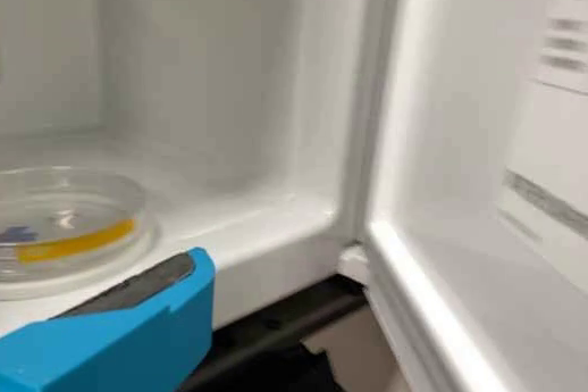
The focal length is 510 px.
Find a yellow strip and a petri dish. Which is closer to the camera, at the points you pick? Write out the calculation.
Yellow strip: at (64, 247), depth ~ 18.9 cm
Petri dish: at (34, 232), depth ~ 23.0 cm
Compare the depths: 18.9 < 23.0
Closer to the camera: yellow strip
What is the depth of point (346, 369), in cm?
29.9
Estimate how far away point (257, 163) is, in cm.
30.6
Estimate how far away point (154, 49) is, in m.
0.358
